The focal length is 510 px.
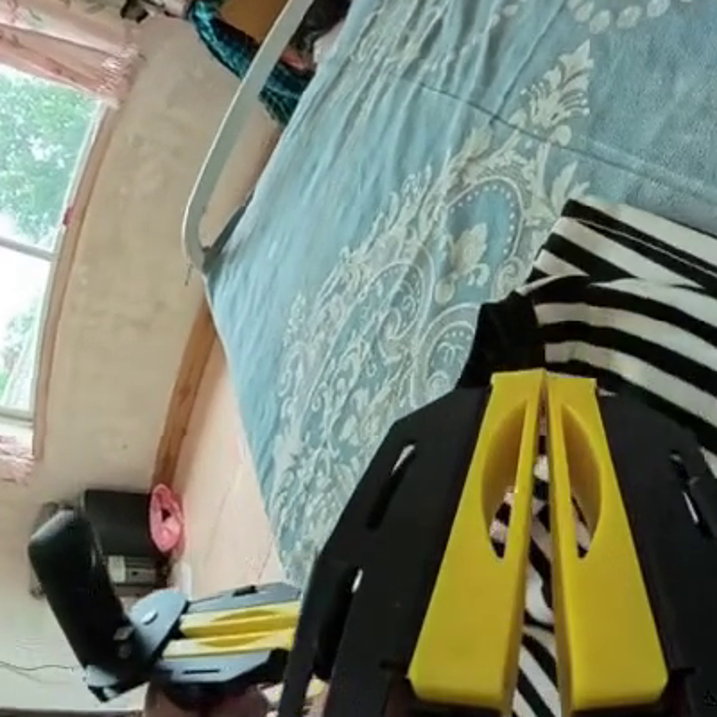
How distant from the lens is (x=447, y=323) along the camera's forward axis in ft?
1.36

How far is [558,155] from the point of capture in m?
0.34

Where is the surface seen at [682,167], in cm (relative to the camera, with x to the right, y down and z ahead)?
(18.4, -12.1, 24.9)

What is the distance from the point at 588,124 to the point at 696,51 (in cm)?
9.5

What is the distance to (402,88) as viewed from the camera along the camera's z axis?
0.61 metres

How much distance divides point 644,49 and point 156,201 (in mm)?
3515

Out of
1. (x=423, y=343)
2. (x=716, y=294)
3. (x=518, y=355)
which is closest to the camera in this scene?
(x=716, y=294)

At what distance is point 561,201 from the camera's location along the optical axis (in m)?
0.33

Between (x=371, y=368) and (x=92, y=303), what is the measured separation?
3634 mm

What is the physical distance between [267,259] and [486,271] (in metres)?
0.56

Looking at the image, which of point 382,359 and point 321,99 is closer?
point 382,359

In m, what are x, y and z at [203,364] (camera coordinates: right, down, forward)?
(-1.184, 0.035, 3.904)

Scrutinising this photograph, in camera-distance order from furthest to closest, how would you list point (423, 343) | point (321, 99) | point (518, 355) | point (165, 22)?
point (165, 22) > point (321, 99) > point (423, 343) > point (518, 355)

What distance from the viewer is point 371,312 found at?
0.53m

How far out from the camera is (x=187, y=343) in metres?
3.89

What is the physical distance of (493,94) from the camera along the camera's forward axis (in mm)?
438

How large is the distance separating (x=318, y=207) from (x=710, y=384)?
0.64 metres

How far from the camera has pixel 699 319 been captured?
0.19 meters

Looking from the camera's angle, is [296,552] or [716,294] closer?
[716,294]

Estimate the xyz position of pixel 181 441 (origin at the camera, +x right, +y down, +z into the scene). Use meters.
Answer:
(-1.486, 0.648, 4.201)

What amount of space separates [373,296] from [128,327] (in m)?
3.60

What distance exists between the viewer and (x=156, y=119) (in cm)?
305.4

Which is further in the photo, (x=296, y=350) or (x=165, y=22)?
(x=165, y=22)
